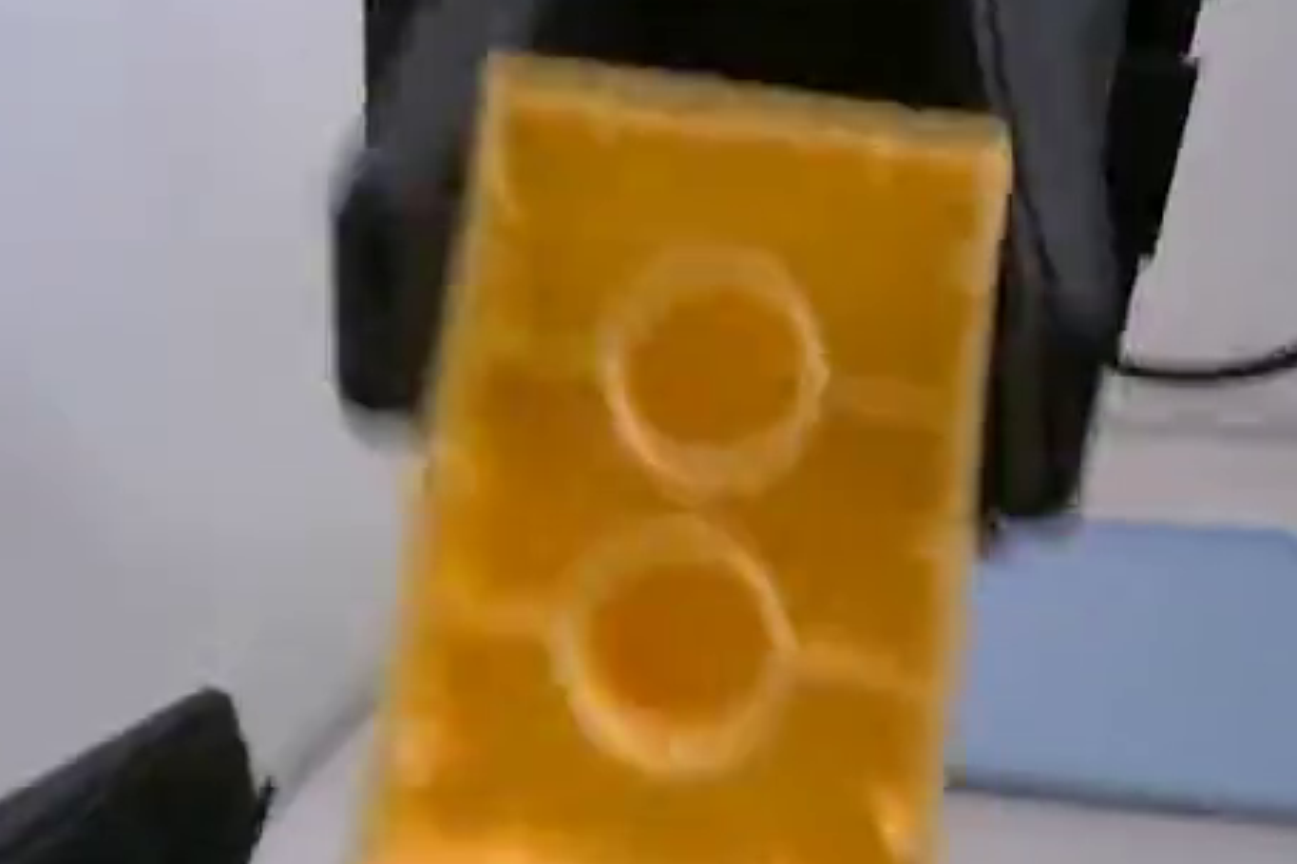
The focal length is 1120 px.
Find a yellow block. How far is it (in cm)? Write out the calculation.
Location: (694, 528)
Edge pixels: (424, 479), (969, 553)
Size in the image = sqrt((969 - 424)**2 + (553 - 479)**2) = 550 px
Real size ~ 3.2 cm
Depth = focal length * real size / size in the image = 1120 * 3.2 / 550 = 6.5 cm
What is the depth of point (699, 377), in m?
0.065
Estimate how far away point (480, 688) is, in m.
0.063
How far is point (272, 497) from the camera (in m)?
0.581
